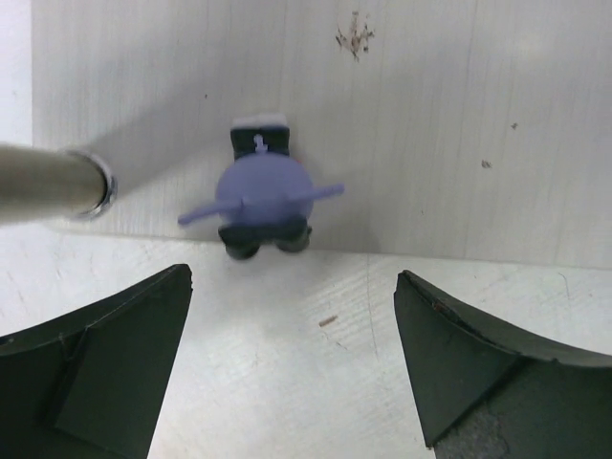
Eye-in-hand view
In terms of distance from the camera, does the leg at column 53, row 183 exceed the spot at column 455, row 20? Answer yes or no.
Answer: No
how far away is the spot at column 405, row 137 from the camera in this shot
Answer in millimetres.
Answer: 161 millimeters
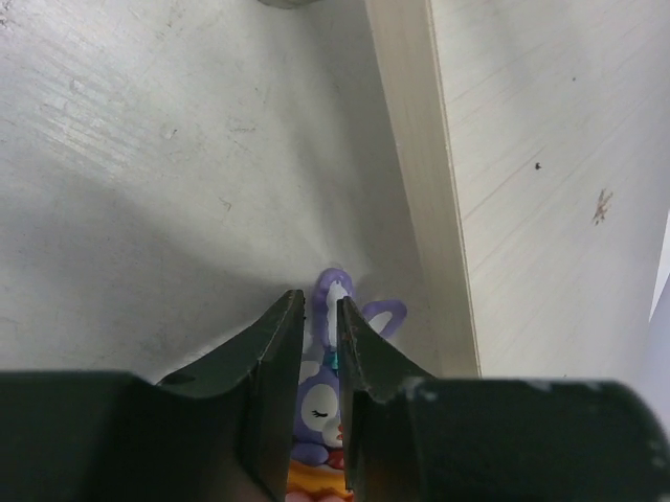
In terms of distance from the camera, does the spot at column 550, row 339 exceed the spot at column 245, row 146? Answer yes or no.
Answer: Yes
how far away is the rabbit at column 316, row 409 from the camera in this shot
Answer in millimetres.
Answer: 147 millimeters
